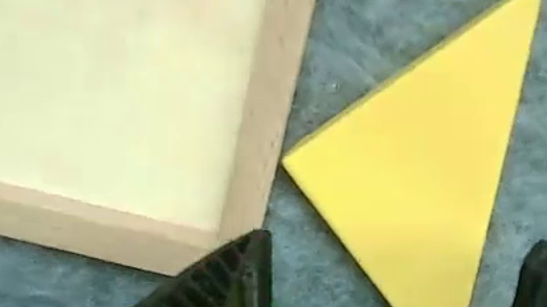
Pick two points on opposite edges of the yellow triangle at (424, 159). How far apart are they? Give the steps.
Actual span ~ 4.3 cm
Endpoints: (312, 133), (500, 178)
Span in pixels = sqrt((500 - 312)**2 + (178 - 133)**2) = 193 px
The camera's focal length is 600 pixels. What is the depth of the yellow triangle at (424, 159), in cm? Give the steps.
Depth = focal length * actual span / span in pixels = 600 * 4.3 / 193 = 13.4 cm
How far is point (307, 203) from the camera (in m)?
0.145
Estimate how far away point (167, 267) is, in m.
0.141
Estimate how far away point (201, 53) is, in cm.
13.5
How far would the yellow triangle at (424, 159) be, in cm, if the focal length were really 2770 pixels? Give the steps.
Depth = focal length * actual span / span in pixels = 2770 * 4.3 / 193 = 61.7 cm
